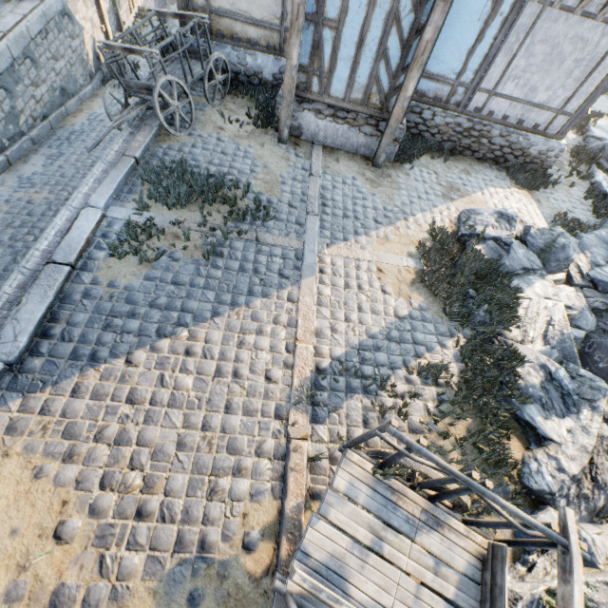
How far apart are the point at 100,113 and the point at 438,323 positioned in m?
14.6

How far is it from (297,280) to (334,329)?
117 centimetres

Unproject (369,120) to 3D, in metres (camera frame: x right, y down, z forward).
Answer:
(1.66, -4.70, 7.77)

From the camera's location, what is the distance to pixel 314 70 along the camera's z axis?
7.08 m

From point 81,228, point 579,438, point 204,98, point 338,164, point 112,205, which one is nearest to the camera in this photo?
point 579,438

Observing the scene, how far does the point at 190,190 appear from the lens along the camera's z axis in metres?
6.23

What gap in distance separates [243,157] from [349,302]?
4.65 meters

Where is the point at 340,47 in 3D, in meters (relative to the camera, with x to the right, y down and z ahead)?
(0.81, -5.64, 6.69)

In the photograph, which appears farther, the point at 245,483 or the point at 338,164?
the point at 338,164

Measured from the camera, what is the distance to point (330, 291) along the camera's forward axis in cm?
568

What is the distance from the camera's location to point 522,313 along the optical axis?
588cm

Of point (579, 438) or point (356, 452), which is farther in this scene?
point (579, 438)

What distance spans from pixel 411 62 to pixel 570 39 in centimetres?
431

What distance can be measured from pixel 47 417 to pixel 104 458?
0.91 m

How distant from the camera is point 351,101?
7504 millimetres

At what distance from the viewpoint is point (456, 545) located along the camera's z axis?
10.4 feet

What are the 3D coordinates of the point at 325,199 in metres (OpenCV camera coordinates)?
(0.50, -2.47, 7.14)

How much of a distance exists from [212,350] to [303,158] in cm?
571

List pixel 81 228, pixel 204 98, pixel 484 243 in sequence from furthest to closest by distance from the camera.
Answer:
pixel 204 98 > pixel 484 243 > pixel 81 228

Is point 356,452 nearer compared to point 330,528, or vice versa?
point 330,528

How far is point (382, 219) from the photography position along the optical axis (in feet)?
23.3

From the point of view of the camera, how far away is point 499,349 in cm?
542

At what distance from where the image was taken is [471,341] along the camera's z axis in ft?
17.7
